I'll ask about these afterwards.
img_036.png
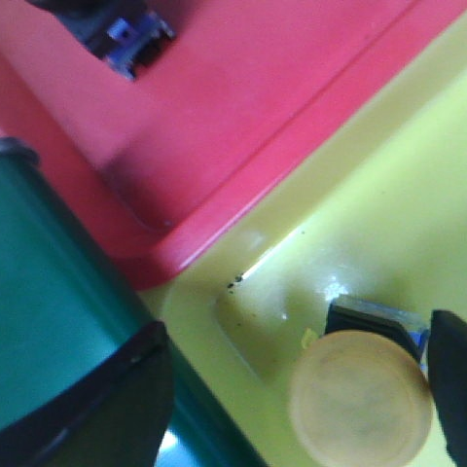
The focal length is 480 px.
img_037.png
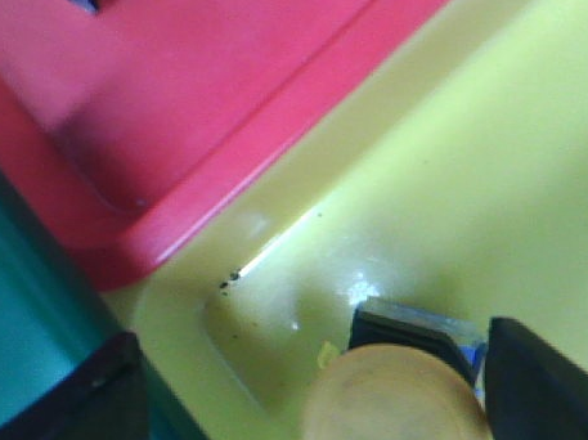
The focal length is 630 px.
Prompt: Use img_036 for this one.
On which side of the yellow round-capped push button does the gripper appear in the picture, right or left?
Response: Left

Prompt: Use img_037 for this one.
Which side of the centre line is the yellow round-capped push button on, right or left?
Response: Right

